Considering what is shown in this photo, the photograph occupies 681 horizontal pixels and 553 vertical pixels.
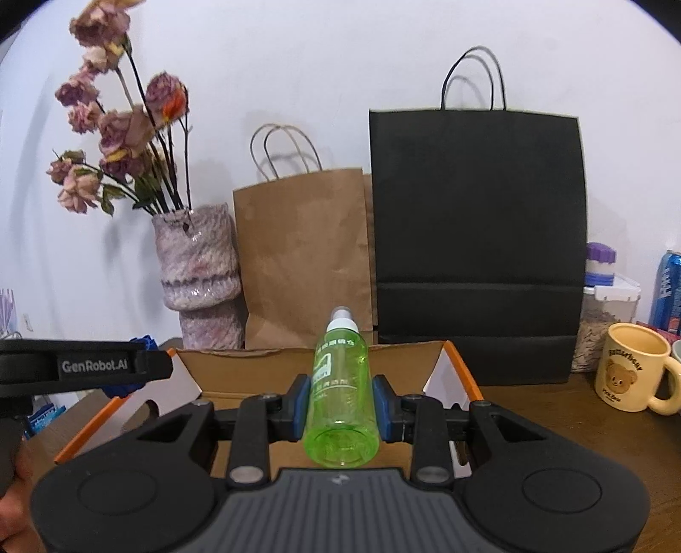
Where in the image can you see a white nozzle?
[342,323]

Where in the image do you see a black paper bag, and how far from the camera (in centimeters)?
[476,238], 31.4 centimeters

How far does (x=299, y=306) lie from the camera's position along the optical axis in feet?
1.421

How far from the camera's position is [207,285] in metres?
0.424

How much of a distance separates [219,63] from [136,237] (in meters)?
0.398

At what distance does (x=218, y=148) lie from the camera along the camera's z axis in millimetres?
460

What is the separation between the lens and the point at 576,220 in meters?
0.269

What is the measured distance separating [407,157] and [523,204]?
0.447 feet

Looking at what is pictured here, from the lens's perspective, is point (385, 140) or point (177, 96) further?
point (385, 140)

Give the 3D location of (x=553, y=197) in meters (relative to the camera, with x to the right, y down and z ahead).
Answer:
(0.229, -0.119, 0.272)

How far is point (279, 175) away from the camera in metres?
0.455

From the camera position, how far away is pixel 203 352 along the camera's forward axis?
1.166 feet

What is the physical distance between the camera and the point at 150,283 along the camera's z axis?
59.5 cm

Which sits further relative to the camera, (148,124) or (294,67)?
(294,67)

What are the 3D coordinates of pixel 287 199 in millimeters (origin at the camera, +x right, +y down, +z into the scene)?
(-74, -146, 409)

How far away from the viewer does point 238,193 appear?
442mm

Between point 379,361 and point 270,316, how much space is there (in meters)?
0.202

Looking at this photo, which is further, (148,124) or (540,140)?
(148,124)

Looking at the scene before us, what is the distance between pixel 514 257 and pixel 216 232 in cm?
38.9

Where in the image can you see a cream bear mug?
[632, 372]
